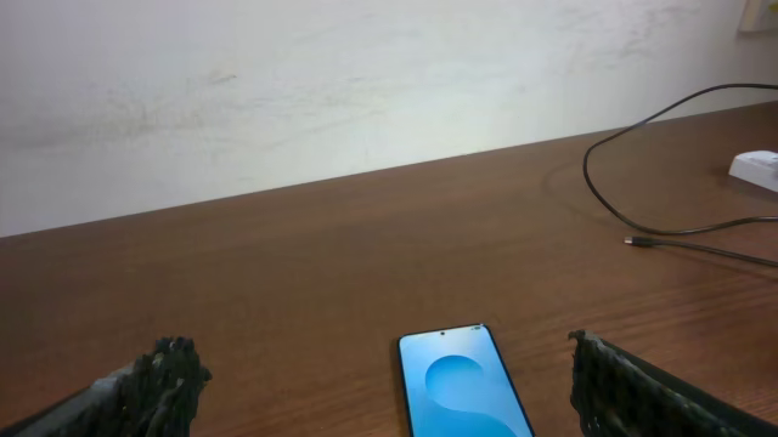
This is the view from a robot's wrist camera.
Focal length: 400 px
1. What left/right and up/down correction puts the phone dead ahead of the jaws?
5.1 cm to the right, 15.8 cm down
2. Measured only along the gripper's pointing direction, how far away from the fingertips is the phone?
roughly 11.3 cm
